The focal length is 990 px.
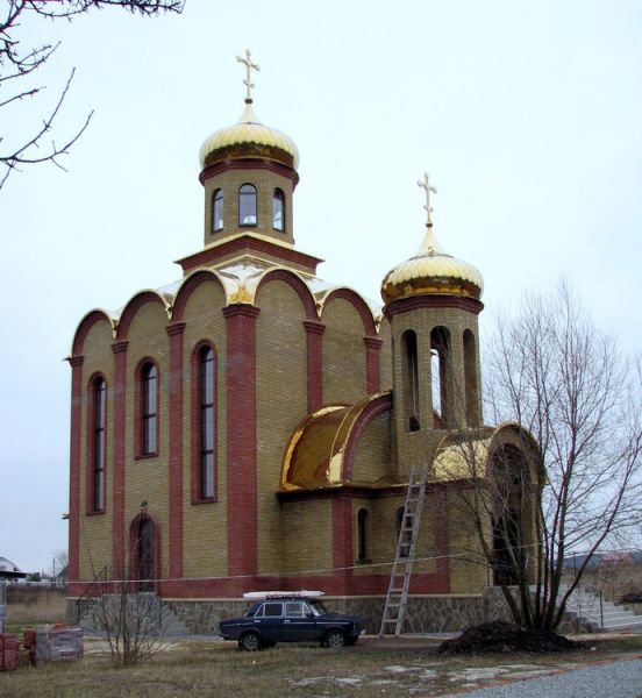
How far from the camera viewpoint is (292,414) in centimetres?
2211

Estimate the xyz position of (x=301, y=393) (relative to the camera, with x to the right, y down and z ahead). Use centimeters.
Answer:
(-44, 102, 2252)

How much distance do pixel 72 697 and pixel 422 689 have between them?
150 inches

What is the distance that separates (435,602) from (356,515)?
8.09 feet

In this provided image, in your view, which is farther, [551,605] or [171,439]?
[171,439]

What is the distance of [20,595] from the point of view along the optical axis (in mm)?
34938

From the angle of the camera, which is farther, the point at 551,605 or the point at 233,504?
the point at 233,504

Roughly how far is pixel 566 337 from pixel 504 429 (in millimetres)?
3436

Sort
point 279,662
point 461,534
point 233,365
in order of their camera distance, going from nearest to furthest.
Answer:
point 279,662
point 461,534
point 233,365

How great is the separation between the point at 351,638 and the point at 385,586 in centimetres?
362

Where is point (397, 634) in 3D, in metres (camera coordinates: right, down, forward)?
(1.43, 5.37, 18.67)

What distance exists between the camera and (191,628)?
2089 centimetres

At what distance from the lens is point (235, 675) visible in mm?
12805

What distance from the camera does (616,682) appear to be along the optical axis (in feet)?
35.5

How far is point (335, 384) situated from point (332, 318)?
163 cm

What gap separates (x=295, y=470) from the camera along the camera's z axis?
21328mm

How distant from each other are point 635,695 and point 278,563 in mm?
11952

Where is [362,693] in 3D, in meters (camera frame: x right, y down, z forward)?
(0.44, 3.71, 10.69)

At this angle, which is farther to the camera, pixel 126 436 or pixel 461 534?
pixel 126 436

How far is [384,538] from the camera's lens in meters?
20.7

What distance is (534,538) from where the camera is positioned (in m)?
18.0

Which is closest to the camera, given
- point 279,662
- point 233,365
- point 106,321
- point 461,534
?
point 279,662

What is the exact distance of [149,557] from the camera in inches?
889
